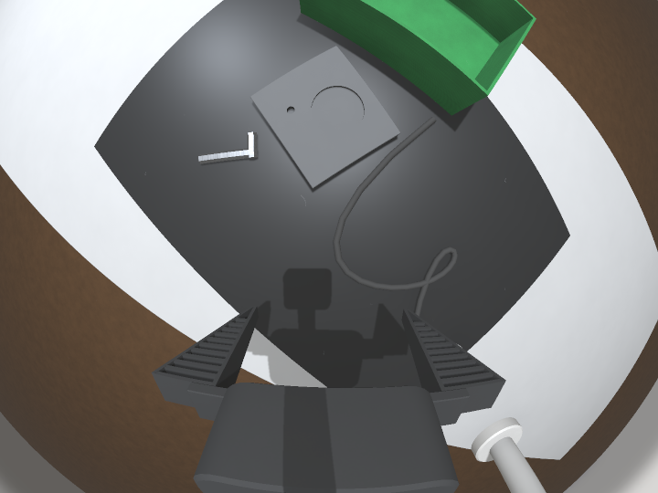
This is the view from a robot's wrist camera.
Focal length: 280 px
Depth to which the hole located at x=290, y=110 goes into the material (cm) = 0.7cm
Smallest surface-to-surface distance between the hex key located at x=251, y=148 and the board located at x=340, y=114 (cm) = 1.3cm
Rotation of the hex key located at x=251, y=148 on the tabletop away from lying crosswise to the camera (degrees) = 2°
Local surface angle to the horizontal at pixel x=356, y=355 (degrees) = 0°
